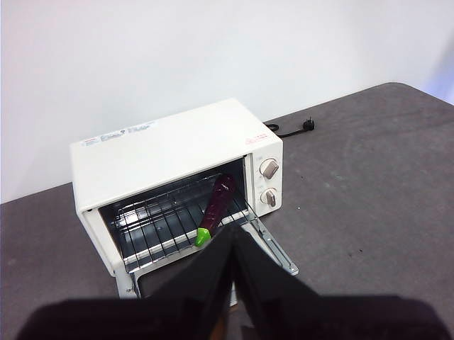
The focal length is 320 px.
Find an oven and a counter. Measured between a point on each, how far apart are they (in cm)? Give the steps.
Oven: pixel (178, 178), depth: about 52.1 cm
Counter: pixel (369, 184), depth: about 76.5 cm
Gap in the image plane: about 41.3 cm
Depth gap = 76.5 - 52.1 = 24.4 cm
Total distance = sqrt(gap in the image plane^2 + depth gap^2) = sqrt(41.3^2 + 24.4^2) = 48.0 cm
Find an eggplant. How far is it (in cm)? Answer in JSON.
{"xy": [216, 209], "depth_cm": 59.6}
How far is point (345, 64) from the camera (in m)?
1.04
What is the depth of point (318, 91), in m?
1.06
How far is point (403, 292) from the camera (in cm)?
55.3
